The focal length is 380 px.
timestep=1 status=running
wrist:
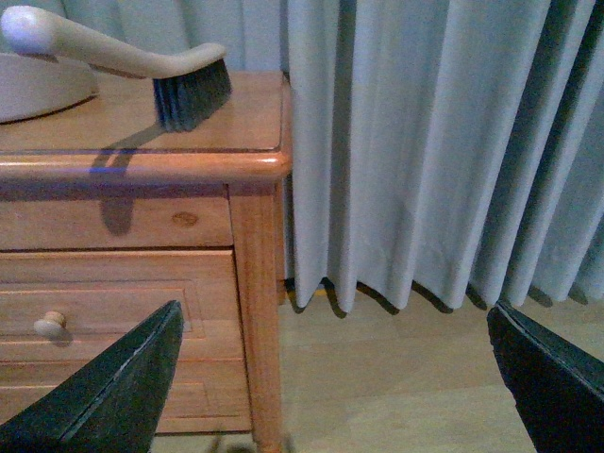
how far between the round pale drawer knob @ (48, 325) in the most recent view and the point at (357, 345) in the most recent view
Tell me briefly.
Close to 63.6 centimetres.
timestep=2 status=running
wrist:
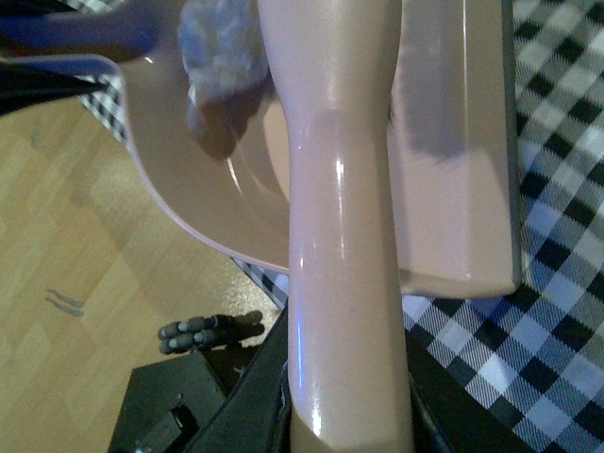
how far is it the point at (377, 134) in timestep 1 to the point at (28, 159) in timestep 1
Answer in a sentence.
They're about 53.6 centimetres apart.
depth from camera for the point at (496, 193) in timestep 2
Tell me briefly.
Close to 14.7 centimetres.
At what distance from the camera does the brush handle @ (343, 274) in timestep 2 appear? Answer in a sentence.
It's 7.3 centimetres away.
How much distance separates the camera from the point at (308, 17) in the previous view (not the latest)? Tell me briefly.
About 56.4 centimetres from the camera.
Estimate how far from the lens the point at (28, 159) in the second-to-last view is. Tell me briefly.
About 29.9 centimetres.
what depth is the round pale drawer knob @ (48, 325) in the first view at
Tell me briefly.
38.0 centimetres from the camera.
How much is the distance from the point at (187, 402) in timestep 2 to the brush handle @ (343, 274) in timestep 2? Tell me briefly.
Estimated: 57.9 centimetres.
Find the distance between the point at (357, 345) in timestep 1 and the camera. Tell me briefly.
Around 85.8 centimetres.
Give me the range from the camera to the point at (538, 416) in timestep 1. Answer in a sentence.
Its depth is about 8.3 centimetres.
